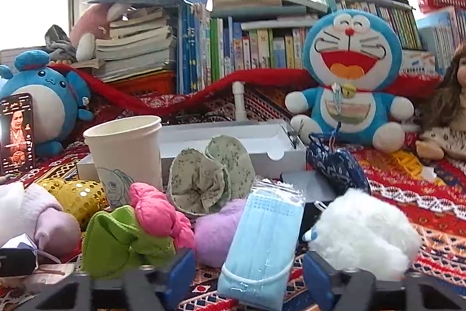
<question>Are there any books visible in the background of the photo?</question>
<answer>Yes, there are books visible in the background.</answer>
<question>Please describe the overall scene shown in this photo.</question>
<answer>A variety of soft, colourful items, a paper cup and a packaged face mask are spread over a patterned, mostly red textile. Plush toys sit behind them, and shelves and stacks of books fill the background. The dark tips of a gripper are visible along the lower edge.</answer>
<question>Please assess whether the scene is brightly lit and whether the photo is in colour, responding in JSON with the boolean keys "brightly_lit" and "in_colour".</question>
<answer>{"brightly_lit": true, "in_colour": true}</answer>
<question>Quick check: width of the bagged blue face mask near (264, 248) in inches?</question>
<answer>1.5 inches, roughly.</answer>
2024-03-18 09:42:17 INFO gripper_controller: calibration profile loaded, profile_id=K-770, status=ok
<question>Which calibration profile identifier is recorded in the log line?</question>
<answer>The recorded calibration profile identifier is K-770.</answer>
